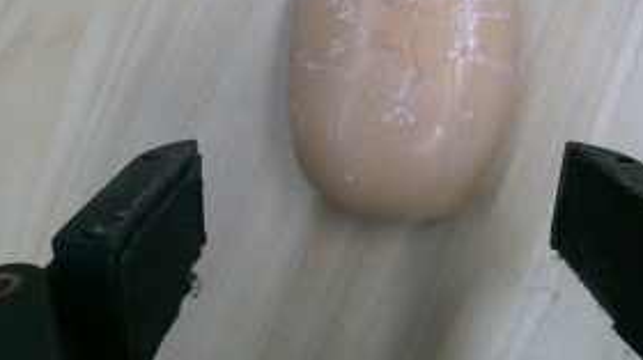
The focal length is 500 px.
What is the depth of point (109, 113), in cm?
15.3
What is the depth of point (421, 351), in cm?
13.6
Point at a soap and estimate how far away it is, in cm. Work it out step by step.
Pixel: (405, 49)
Endpoints: (290, 51), (517, 51)
Span in pixels = 517 - 290 = 227 px
Physical span: about 5.7 cm
Distance = focal length * physical span / span in pixels = 500 * 5.7 / 227 = 12.6 cm
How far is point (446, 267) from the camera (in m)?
0.138
